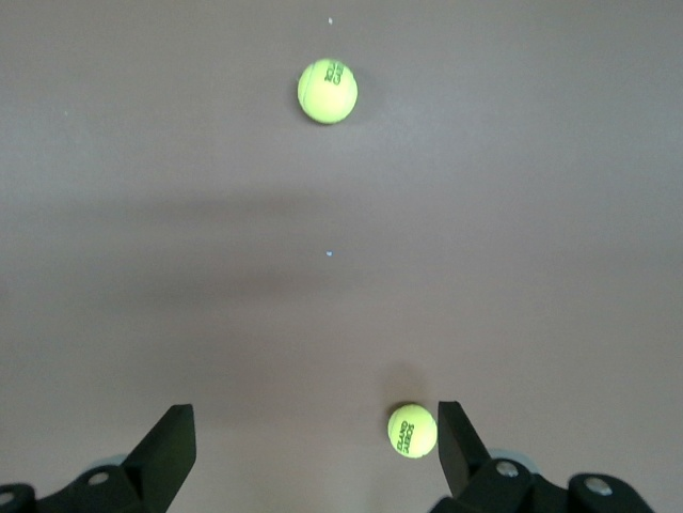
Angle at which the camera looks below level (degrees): 77
